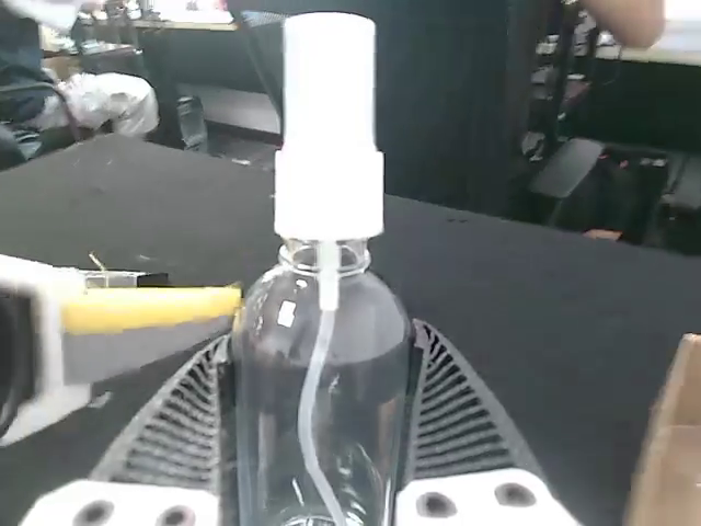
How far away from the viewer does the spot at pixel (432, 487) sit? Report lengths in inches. 3.1in.
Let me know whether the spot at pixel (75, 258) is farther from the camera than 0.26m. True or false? True.
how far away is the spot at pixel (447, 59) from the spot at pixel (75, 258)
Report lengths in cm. 50.6cm.
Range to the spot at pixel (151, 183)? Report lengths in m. 0.518m.
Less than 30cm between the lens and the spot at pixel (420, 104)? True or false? False.
